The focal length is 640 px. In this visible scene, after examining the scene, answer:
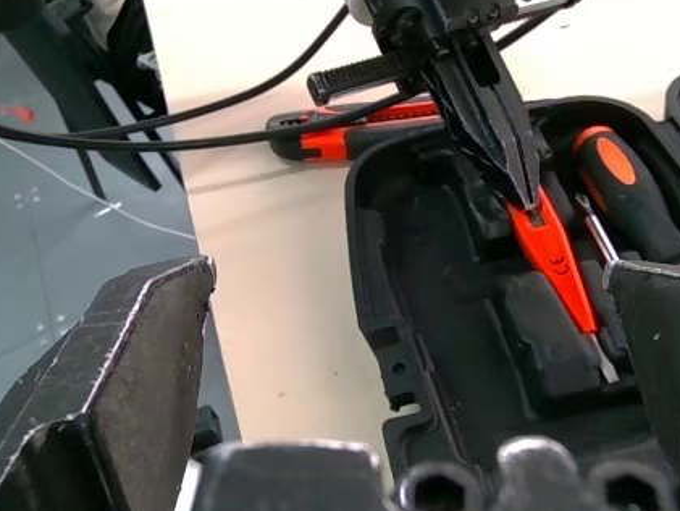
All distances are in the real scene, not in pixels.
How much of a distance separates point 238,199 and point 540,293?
16.7cm

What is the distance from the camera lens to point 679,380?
0.080 meters

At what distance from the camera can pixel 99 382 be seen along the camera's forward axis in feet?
0.207

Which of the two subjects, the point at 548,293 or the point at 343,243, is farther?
the point at 343,243

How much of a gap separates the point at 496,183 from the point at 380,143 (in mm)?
62

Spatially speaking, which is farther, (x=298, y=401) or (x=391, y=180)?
(x=391, y=180)

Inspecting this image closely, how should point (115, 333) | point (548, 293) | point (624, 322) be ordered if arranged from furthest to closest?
1. point (548, 293)
2. point (624, 322)
3. point (115, 333)

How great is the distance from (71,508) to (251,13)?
0.451m

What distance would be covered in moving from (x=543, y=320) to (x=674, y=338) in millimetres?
147

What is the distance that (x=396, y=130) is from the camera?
0.324 m

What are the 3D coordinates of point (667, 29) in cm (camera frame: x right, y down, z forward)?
(19.4, -13.4, 36.9)

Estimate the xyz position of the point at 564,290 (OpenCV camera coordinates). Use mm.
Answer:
(83, 13, 233)

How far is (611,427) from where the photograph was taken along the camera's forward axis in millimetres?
205

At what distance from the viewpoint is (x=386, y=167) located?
29.6cm

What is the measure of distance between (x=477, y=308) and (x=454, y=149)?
8.0 centimetres

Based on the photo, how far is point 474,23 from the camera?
0.240 m

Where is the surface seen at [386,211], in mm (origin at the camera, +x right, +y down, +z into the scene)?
(22, -21, 292)

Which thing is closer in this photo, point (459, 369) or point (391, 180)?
point (459, 369)

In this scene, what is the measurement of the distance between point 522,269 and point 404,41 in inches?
4.09

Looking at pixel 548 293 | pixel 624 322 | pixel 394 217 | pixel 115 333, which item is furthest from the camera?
pixel 394 217

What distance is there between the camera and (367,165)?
0.290m

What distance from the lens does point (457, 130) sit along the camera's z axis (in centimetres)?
25.7

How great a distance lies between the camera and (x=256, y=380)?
25.8cm
